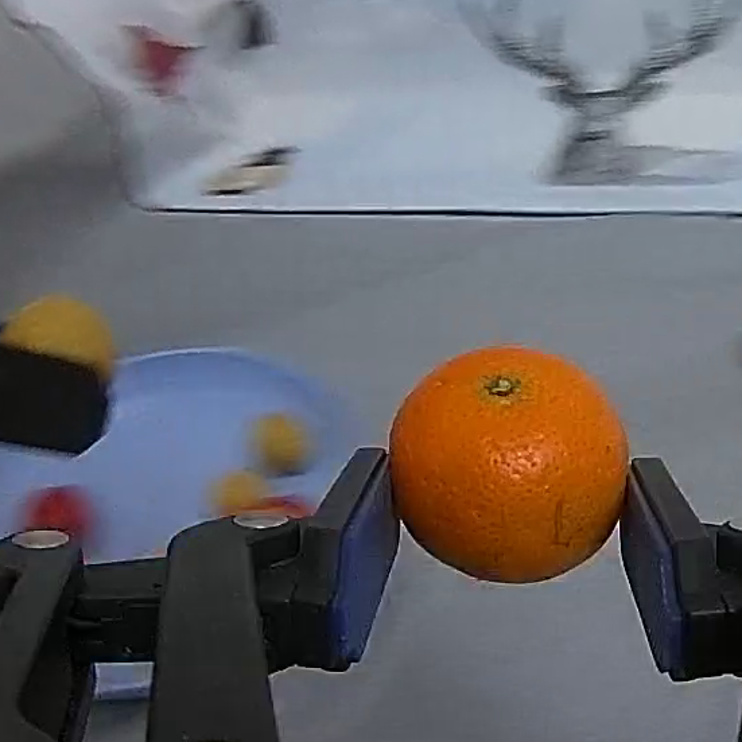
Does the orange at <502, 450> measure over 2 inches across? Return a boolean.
False

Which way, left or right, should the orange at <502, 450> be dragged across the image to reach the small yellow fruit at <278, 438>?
Left

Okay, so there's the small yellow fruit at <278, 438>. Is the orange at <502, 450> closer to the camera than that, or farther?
Closer

